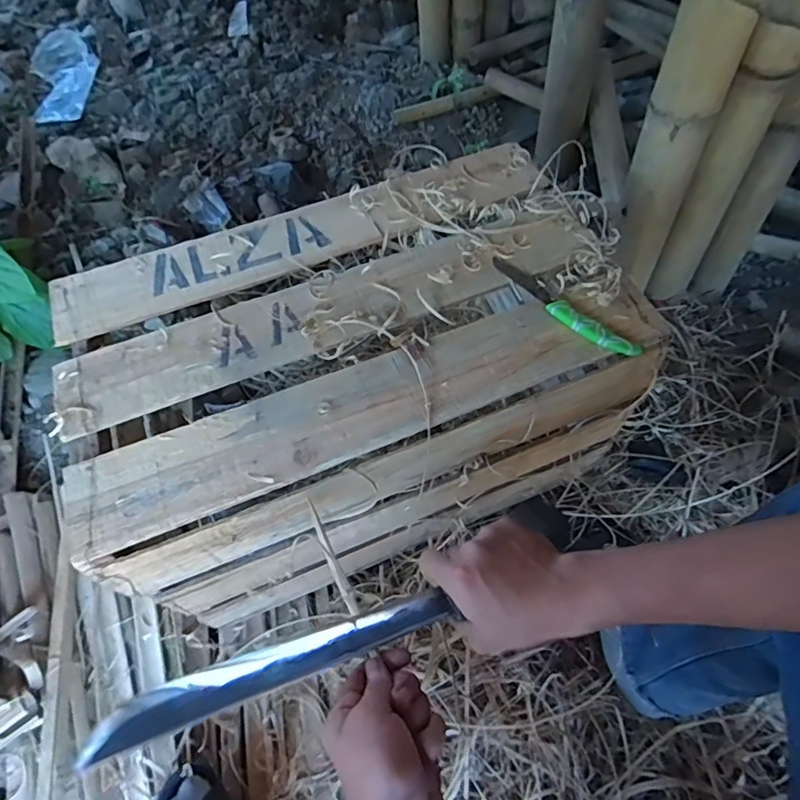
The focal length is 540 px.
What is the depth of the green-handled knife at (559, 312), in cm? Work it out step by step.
Edge pixels: (493, 262), (636, 356)
Physical span parallel to the image plane ≈ 17.6 cm
Span in the image = √((636 − 493)² + (356 − 262)²) = 171 px
Depth = focal length × physical span ÷ span in the image = 540 × 17.6 ÷ 171 = 55.6 cm
